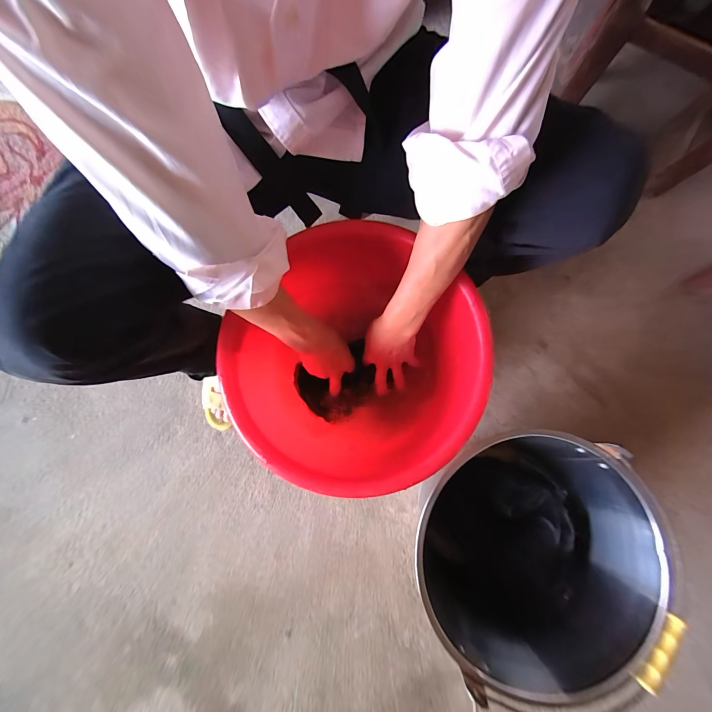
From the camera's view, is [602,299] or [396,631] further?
[602,299]

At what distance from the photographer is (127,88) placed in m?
0.187

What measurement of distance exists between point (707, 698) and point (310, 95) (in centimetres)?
126.2

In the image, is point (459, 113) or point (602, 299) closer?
point (459, 113)

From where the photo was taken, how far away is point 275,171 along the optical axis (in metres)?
0.402

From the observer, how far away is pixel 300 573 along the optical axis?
665mm

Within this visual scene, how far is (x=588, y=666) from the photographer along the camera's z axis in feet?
1.360

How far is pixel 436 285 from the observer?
0.375 meters

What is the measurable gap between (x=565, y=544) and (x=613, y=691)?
15.9cm

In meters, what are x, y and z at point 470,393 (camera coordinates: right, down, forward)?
(0.147, 0.048, 0.393)

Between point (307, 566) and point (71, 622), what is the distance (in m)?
0.506

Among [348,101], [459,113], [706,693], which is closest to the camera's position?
[459,113]

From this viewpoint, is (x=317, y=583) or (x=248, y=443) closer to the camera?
(x=248, y=443)

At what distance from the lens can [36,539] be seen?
0.686m

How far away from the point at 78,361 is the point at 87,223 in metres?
0.131

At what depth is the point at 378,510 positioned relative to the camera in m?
0.684

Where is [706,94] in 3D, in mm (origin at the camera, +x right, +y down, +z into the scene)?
(830, -619, 728)

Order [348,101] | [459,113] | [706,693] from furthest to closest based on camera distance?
[706,693] > [348,101] > [459,113]

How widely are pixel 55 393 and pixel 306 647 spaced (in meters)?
0.816

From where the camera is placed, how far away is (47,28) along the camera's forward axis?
0.522ft

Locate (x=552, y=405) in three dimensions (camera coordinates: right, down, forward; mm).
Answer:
(461, 117, 721)

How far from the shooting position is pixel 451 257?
34.4cm

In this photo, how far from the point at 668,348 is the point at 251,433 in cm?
93.6
